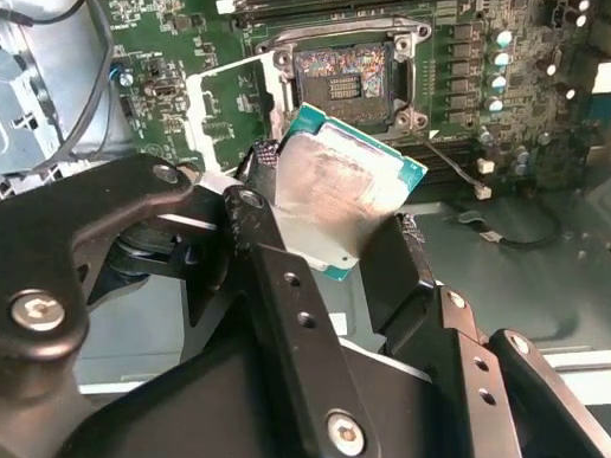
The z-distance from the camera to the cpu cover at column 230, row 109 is 30.1 centimeters.
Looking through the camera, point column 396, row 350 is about 11.7 centimeters away.
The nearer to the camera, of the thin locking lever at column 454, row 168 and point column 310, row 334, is point column 310, row 334.
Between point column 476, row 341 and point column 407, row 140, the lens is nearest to point column 476, row 341.
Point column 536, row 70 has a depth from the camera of 28.6 centimeters.
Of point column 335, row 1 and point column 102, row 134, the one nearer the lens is point column 335, row 1.
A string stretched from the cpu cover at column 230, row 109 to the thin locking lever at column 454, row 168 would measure 15.3 centimeters.
